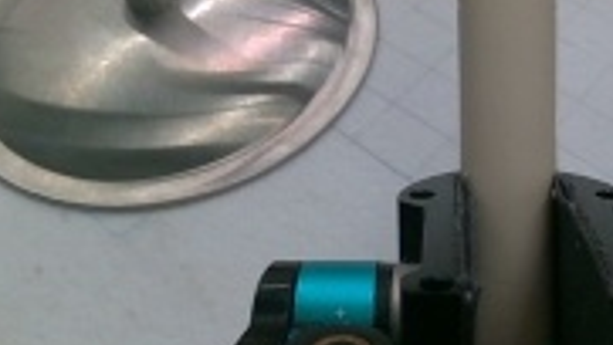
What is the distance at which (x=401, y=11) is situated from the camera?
10.61 inches

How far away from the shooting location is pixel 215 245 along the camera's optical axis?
22.3 centimetres

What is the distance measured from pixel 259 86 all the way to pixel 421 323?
0.609ft

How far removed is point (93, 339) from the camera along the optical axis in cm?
21.2

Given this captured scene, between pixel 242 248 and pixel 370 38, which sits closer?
pixel 242 248

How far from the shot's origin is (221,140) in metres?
0.24

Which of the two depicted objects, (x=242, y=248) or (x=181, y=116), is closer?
(x=242, y=248)

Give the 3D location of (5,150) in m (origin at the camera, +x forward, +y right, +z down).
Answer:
(0.251, -0.093, -0.006)

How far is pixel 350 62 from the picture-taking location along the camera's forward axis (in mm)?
255

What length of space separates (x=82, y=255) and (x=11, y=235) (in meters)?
0.03

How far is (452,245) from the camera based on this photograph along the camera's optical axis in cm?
7.9

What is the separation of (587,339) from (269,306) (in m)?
0.04

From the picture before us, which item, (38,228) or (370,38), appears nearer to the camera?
(38,228)

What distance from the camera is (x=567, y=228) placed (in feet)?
0.28

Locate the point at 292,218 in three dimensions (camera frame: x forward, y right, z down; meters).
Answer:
(0.225, -0.003, 0.014)

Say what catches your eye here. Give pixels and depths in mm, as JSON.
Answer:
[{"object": "slotted spatula", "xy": [502, 52], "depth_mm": 88}]

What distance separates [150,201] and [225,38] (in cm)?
6.5

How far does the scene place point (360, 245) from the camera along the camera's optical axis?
0.21 m
